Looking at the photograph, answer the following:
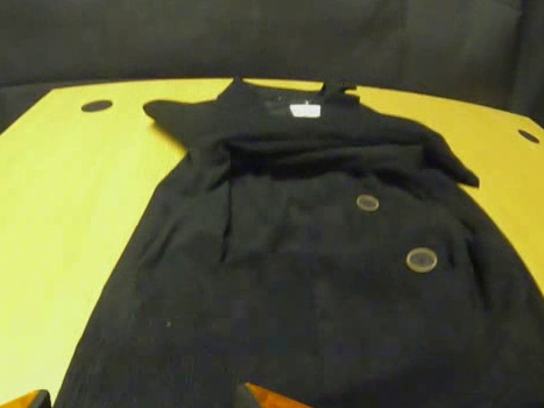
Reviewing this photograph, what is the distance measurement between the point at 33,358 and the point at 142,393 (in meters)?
0.081

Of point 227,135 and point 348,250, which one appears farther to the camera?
point 227,135

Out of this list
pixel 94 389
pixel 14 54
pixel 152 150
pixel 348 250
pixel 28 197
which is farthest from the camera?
pixel 14 54

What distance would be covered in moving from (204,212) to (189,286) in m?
0.081

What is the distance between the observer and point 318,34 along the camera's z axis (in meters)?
0.689

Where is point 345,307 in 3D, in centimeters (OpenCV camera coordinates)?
(5.0, 7.1, 22.5)

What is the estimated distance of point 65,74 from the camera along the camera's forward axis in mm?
677

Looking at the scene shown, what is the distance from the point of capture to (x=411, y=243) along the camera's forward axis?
0.909 ft

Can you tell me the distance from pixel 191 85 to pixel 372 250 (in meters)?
0.483

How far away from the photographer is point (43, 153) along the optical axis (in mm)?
392

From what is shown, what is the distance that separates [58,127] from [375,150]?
1.382 ft

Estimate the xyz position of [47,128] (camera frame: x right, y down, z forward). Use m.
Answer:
(-0.316, -0.135, 0.456)

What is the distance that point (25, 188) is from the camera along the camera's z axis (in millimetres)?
325

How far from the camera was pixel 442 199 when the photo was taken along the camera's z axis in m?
0.326

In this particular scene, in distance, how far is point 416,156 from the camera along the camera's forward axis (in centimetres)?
36.2

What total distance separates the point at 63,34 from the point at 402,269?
0.794 m

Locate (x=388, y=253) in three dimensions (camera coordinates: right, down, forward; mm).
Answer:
(90, 39, 268)

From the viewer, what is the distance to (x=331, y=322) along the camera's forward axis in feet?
0.704

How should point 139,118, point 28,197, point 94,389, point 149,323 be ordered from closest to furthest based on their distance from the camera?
point 94,389 < point 149,323 < point 28,197 < point 139,118

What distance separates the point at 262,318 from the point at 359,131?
0.780 feet

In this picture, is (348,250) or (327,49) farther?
(327,49)

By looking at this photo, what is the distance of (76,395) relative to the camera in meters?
0.154

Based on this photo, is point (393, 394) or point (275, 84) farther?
point (275, 84)
